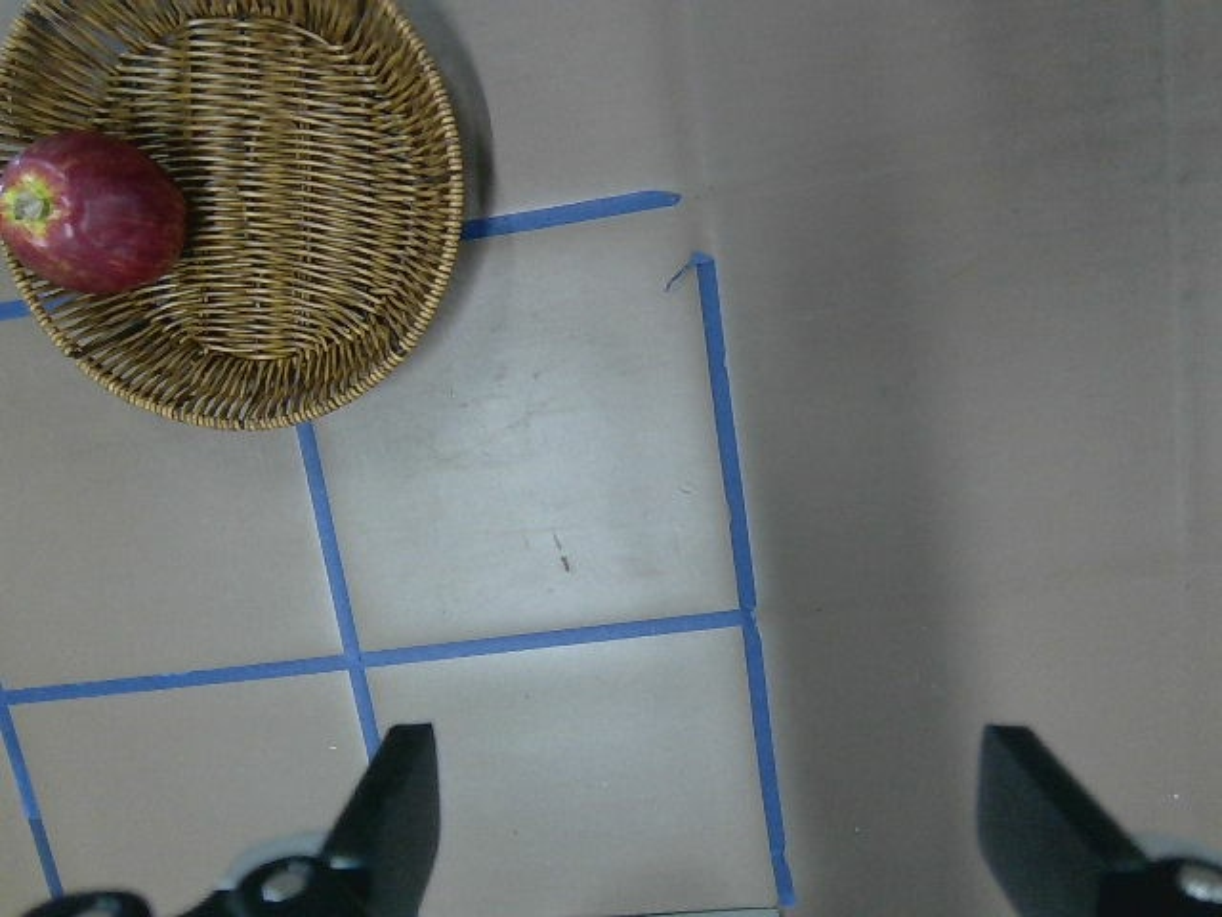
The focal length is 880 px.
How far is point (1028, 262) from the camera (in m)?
0.461
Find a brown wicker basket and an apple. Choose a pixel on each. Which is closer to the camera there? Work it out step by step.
Brown wicker basket: pixel (298, 119), depth ≈ 46.9 cm
Apple: pixel (90, 211), depth ≈ 41.9 cm
Comparison: 41.9 < 46.9
Closer: apple
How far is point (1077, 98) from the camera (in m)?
0.445
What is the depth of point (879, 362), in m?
0.476
